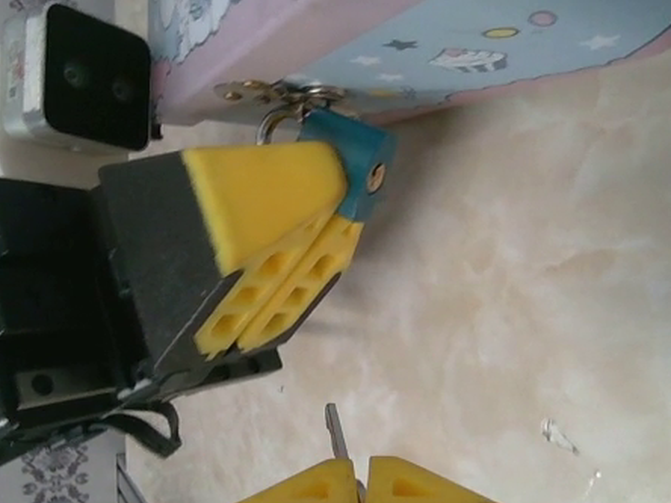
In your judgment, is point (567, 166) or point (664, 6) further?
point (567, 166)

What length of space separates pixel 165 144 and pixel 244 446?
268 mm

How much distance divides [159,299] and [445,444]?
0.350 ft

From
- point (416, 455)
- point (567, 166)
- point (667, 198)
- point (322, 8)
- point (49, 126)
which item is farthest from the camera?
point (416, 455)

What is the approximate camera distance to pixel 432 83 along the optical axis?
0.495 feet

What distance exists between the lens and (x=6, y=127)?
7.63 inches

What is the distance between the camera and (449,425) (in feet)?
0.639

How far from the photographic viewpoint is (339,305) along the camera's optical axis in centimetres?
25.7

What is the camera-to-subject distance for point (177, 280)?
5.93 inches

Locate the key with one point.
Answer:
(334, 429)

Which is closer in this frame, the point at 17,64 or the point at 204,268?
the point at 204,268

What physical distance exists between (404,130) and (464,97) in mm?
49

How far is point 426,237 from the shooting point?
20.4 cm

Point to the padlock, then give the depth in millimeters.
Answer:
(357, 162), 157 millimeters

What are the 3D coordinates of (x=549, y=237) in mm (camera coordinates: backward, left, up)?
(-158, -58, 4)

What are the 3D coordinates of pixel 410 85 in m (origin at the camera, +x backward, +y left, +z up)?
(-0.153, -0.019, 0.043)

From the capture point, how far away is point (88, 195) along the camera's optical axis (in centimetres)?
18.5

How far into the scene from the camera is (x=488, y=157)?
7.01 inches

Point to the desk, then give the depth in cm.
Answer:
[602,320], 14.4 cm
